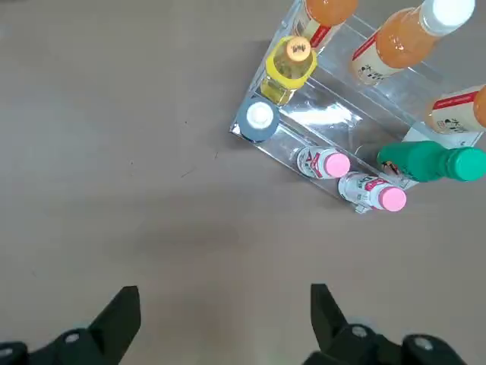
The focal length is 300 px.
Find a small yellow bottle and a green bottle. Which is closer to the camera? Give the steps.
Small yellow bottle: pixel (291, 62), depth ≈ 35.0 cm
Green bottle: pixel (424, 161), depth ≈ 43.4 cm
Comparison: 35.0 < 43.4
Closer: small yellow bottle
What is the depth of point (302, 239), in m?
0.683
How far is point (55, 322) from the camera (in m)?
0.707
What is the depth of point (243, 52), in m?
0.632
